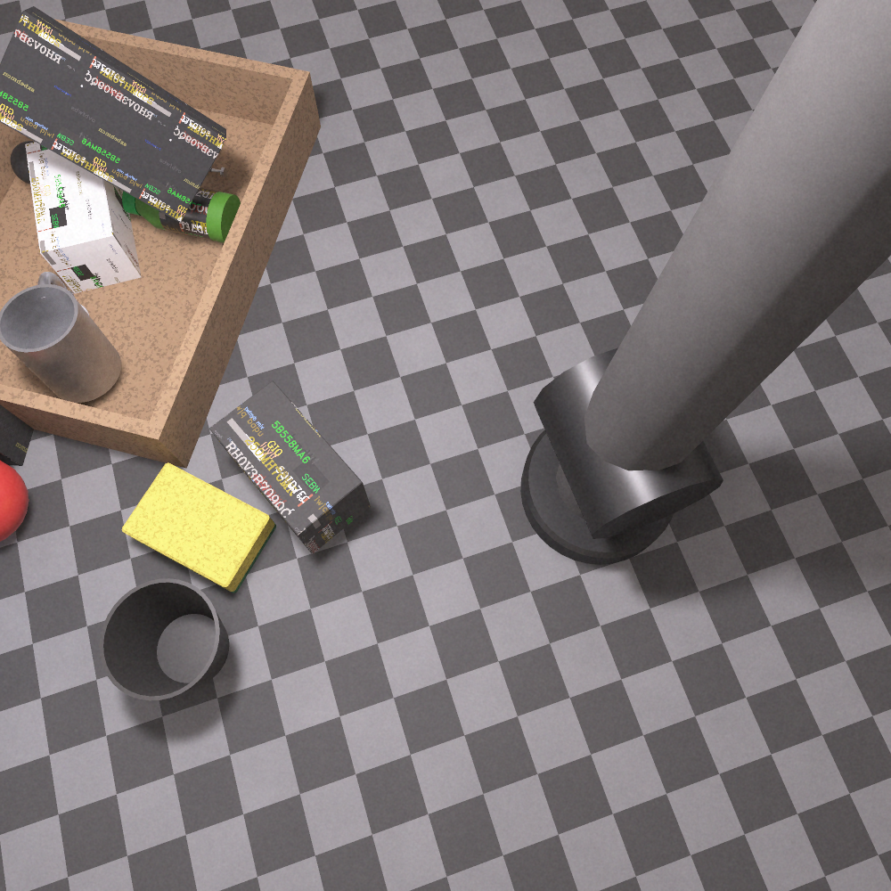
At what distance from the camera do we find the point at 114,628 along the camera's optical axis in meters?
0.595

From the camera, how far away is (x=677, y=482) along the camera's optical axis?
524 millimetres

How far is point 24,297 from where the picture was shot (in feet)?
2.181

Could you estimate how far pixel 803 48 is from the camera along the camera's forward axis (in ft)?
0.856

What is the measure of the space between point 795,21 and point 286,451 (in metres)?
0.764

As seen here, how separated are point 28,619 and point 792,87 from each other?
0.674m

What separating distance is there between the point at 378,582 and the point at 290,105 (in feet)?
1.522

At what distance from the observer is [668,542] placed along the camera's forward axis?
68.9cm

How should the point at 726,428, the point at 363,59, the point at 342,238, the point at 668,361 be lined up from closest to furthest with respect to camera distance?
the point at 668,361, the point at 726,428, the point at 342,238, the point at 363,59

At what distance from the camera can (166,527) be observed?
660 millimetres

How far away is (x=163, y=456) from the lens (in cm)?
69.3

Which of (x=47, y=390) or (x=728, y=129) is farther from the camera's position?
(x=728, y=129)

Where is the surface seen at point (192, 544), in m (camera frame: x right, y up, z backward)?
(-0.212, -0.083, -0.655)

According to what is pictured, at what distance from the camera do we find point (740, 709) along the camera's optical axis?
25.27 inches

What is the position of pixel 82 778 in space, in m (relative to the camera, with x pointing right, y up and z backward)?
(-0.289, -0.265, -0.624)

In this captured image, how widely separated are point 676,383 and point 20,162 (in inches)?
27.48

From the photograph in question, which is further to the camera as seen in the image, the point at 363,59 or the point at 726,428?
the point at 363,59
